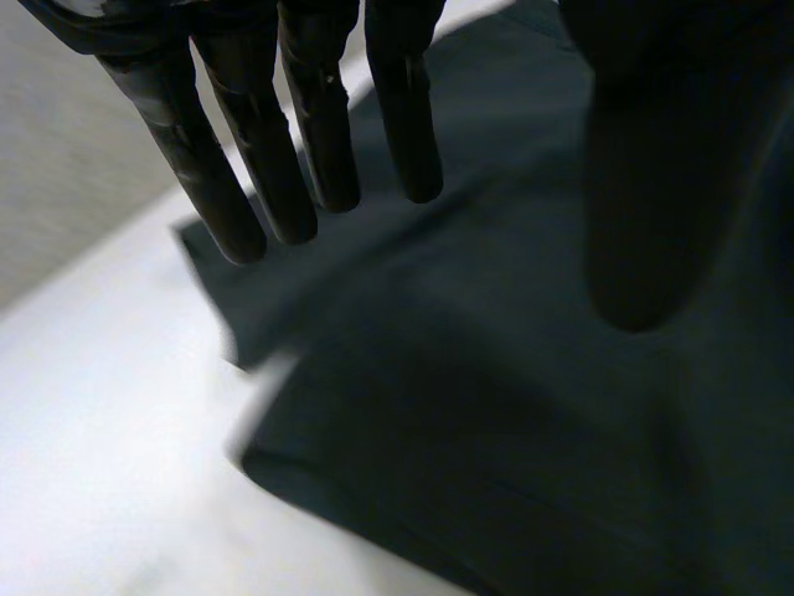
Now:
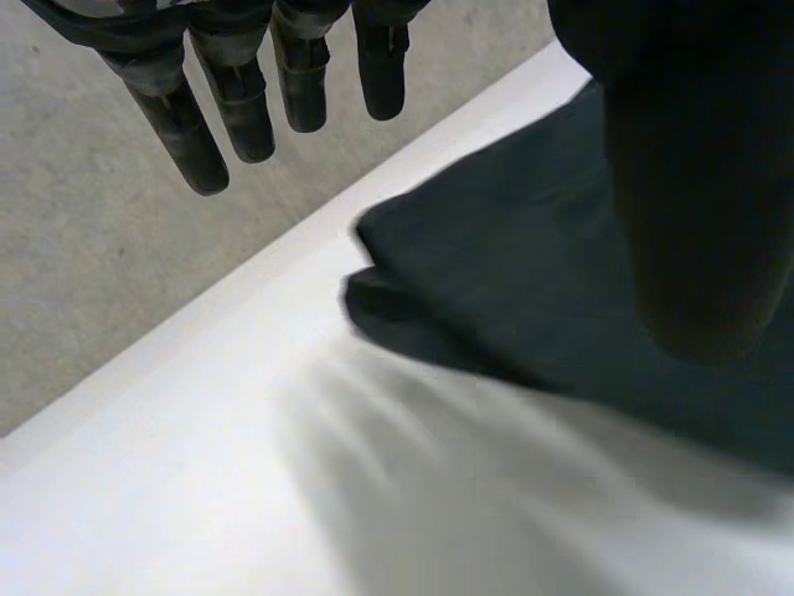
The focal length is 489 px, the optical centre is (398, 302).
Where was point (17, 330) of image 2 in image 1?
out of view
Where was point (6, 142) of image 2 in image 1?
out of view
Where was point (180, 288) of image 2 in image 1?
[139, 194]
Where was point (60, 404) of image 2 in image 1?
[32, 300]
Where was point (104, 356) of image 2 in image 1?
[70, 257]
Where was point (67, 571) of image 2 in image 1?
[80, 419]
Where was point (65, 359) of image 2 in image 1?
[32, 259]
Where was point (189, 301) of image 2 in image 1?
[148, 207]
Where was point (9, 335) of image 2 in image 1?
out of view
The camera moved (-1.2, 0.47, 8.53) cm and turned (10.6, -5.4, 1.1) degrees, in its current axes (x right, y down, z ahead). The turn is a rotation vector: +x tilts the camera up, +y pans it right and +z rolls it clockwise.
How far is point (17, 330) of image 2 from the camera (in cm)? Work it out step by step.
Match in image 1: out of view, so can't triangulate
Estimated depth ≈ 56.6 cm
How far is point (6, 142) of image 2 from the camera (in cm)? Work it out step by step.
Match in image 1: out of view, so can't triangulate
Estimated depth ≈ 52.8 cm
